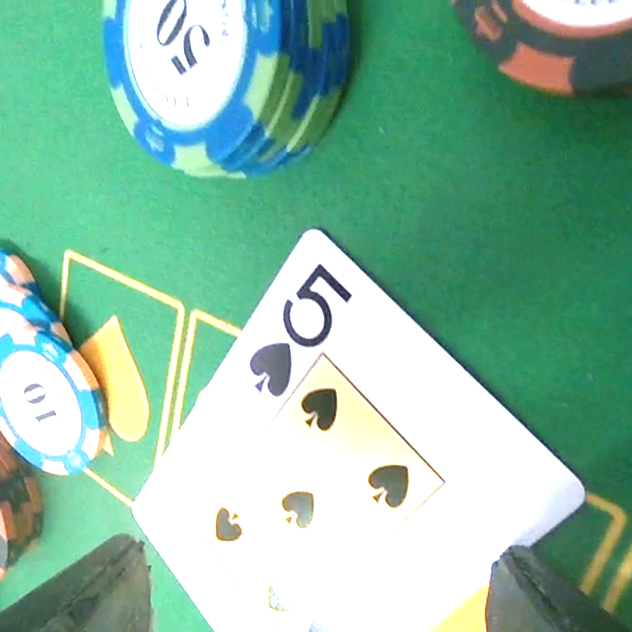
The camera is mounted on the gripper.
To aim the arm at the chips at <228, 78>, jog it 15 mm left and 72 mm up.
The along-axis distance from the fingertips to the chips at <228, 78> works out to 26 mm.
